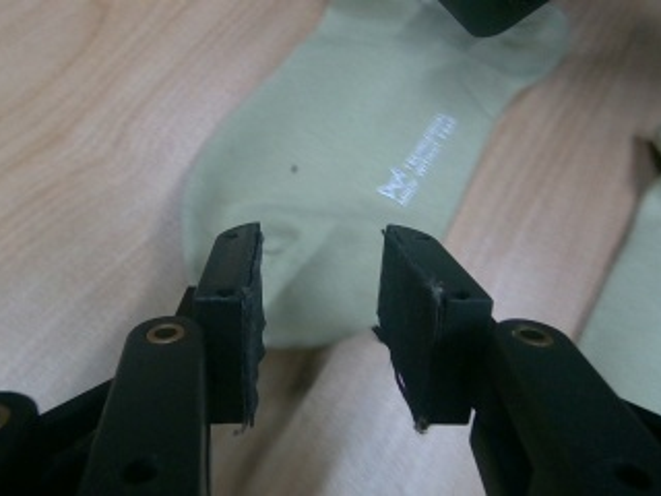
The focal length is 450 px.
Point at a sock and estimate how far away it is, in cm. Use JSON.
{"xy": [339, 158], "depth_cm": 15.2}
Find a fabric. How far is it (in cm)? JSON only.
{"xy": [649, 335], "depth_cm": 14.2}
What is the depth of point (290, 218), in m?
0.140
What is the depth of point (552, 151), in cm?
16.6
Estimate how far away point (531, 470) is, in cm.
5.6
